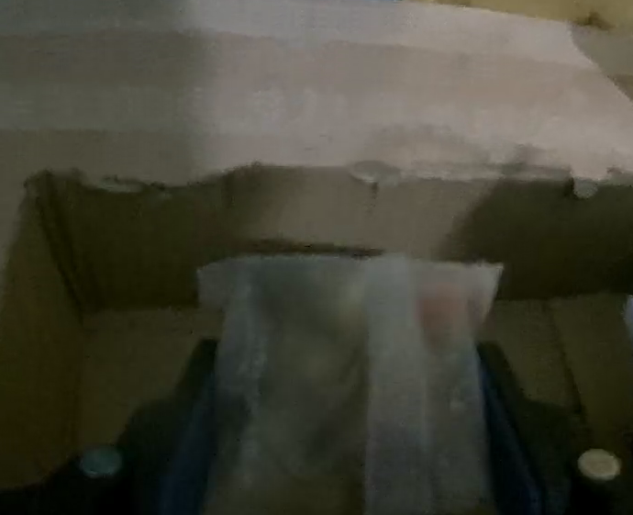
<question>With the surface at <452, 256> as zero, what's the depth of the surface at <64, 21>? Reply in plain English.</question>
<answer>I'd say 12.1 centimeters.</answer>
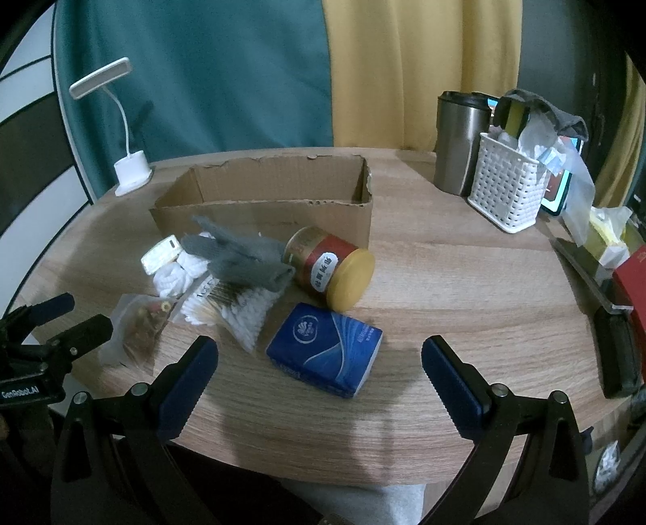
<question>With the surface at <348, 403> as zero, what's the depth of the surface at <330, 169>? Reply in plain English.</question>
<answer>I'd say 15.6 centimeters.</answer>
